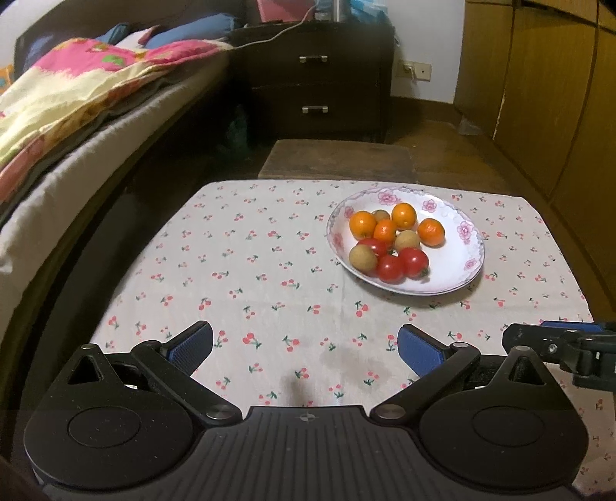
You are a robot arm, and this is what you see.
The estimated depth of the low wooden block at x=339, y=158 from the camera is 507 millimetres.
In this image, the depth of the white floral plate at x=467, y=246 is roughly 306 millimetres.
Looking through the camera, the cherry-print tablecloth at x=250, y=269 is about 324 millimetres away.
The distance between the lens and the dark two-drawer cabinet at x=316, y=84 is 881 millimetres.
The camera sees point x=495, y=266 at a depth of 308 millimetres.
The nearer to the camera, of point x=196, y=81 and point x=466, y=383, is point x=466, y=383.
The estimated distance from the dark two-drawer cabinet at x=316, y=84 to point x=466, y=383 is 1040 millimetres.
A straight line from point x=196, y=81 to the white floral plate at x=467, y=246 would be 680 millimetres long.
